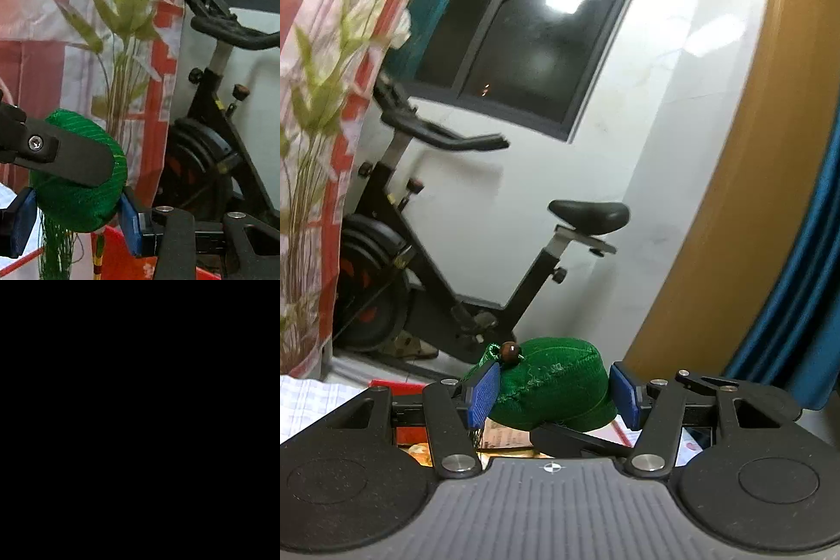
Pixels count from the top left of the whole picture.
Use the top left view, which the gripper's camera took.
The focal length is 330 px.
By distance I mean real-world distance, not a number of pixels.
distance between the spot at (x=110, y=254) and the spot at (x=137, y=94) ... 573 millimeters.
distance camera to the spot at (x=137, y=94) ... 905 millimeters.
the spot at (x=172, y=215) depth estimate ... 98 millimeters.
the spot at (x=65, y=9) depth from viewpoint ... 664 millimeters.
est. distance the spot at (x=163, y=120) to the spot at (x=172, y=215) ... 922 millimeters.
